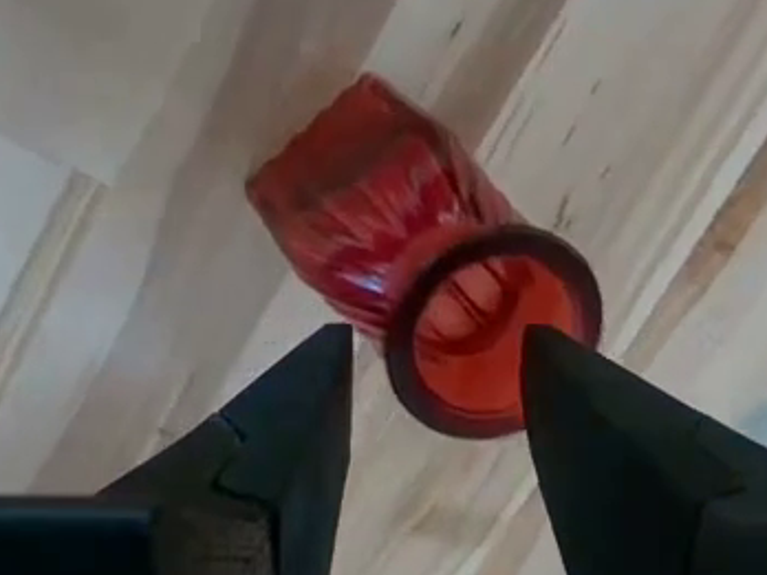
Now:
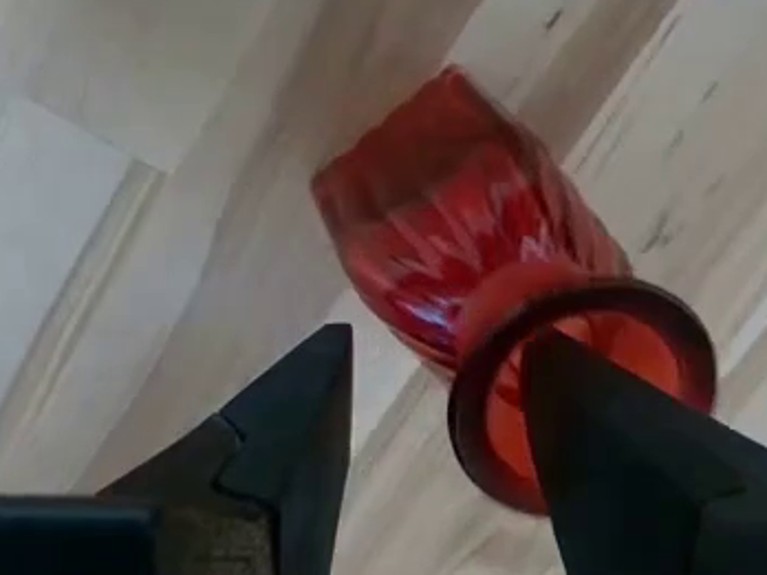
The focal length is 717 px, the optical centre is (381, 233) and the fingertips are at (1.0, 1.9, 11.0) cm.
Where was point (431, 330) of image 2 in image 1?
[363, 295]
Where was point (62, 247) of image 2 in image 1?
[6, 262]
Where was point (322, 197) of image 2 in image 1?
[257, 195]
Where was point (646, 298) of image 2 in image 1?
[541, 243]
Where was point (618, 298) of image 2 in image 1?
[518, 245]
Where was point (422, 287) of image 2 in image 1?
[354, 258]
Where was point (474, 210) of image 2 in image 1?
[397, 191]
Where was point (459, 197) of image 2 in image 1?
[383, 182]
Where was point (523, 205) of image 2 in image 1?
[438, 185]
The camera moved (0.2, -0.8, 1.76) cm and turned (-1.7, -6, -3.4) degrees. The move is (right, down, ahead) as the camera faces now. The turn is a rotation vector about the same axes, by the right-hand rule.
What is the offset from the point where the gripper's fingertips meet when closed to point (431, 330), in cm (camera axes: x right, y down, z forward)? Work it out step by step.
Same point in image 1: (363, 295)
Lens distortion: small
Corrected for the turn = (363, 295) rotated by (1.7, 6, 3.4) degrees = (435, 275)
Parallax in y = 275 - 330 = -55 px
Pixels from centre = 275 - 233 = 42 px
Depth = (focal length * move down - pixels from centre * move ahead) / parallax = (717 * (-0.8) - 42 * 1.76) / (-55) = (-573.6 - 73.92) / (-55) = -647.52 / (-55) = 11.8 cm
Right of the camera = (x - centre x) * depth / focal length = (431 - 381) * 11.8 / 717 = 0.8 cm
Down from the camera = (y - centre y) * depth / focal length = (330 - 233) * 11.8 / 717 = 1.6 cm
From the fingertips = (right, down, depth) - fingertips = (0.8, 1.6, 11.8) - (1.0, 1.9, 11.0) = (-0.2, -0.3, 0.8) cm
Between the fingers? maybe
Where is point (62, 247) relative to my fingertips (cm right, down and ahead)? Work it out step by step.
Same point in image 1: (6, 262)
Lens distortion: small
Corrected for the turn = (6, 262) rotated by (1.7, 6, 3.4) degrees = (97, 221)
Parallax in x = 97 - 62 = 35 px
Pixels from centre = 97 - 381 = -284 px
Depth = (focal length * move right - pixels from centre * move ahead) / parallax = (717 * 0.2 - (-284) * 1.76) / 35 = (143.4 - (-499.84)) / 35 = 643.24 / 35 = 18.4 cm
Right of the camera = (x - centre x) * depth / focal length = (62 - 381) * 18.4 / 717 = -8.2 cm
Down from the camera = (y - centre y) * depth / focal length = (247 - 233) * 18.4 / 717 = 0.4 cm
From the fingertips = (right, down, depth) - fingertips = (-8.2, 0.4, 18.4) - (1.0, 1.9, 11.0) = (-9.2, -1.5, 7.4) cm
Between the fingers? no
